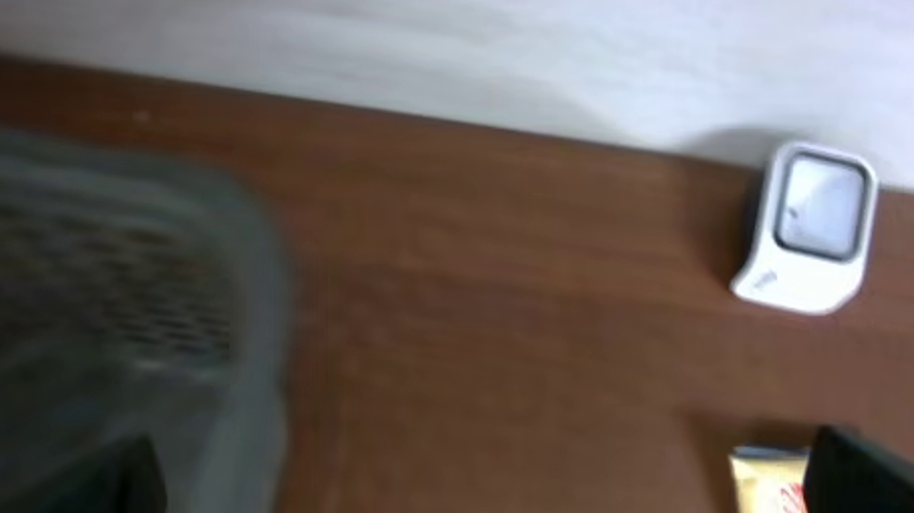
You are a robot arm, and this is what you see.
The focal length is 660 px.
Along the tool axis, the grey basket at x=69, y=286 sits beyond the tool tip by 0.268 meters.
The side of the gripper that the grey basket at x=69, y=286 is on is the left.
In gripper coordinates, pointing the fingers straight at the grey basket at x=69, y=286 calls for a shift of 0.255 meters to the left and 0.129 meters down.
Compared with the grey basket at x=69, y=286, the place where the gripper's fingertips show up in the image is lower.
